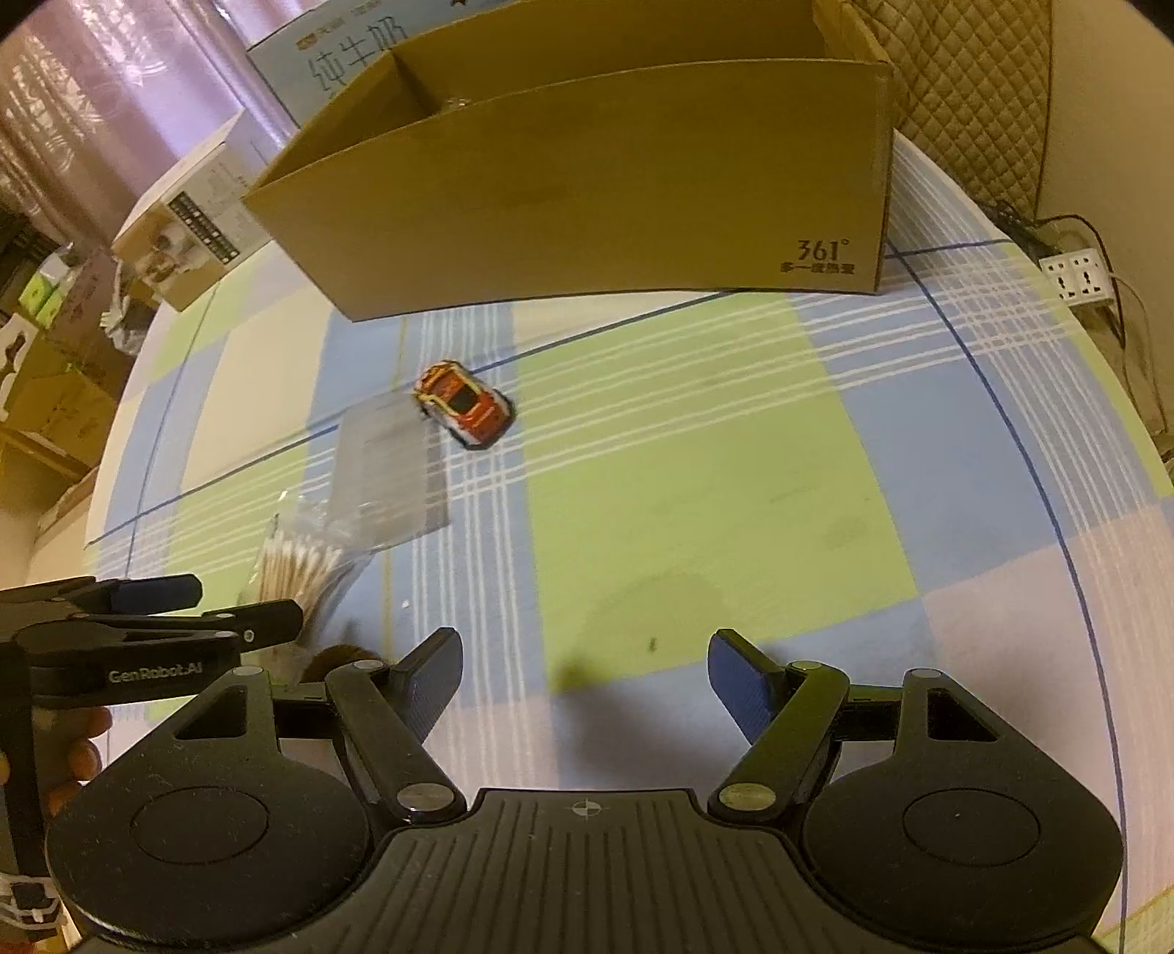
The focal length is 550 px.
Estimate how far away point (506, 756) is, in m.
0.201
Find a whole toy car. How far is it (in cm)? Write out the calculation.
Position in the image: (475, 412)
Edge pixels: (444, 426), (481, 382)
Size in the image = √((481 − 444)² + (426 − 382)²) = 57 px
Actual size ≈ 2.9 cm
Distance from the camera = focal length × actual size / size in the image = 550 × 2.9 / 57 = 28.0 cm
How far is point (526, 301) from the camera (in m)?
0.305
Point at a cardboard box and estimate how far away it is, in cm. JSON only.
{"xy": [527, 147], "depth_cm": 19.8}
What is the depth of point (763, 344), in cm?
24.7
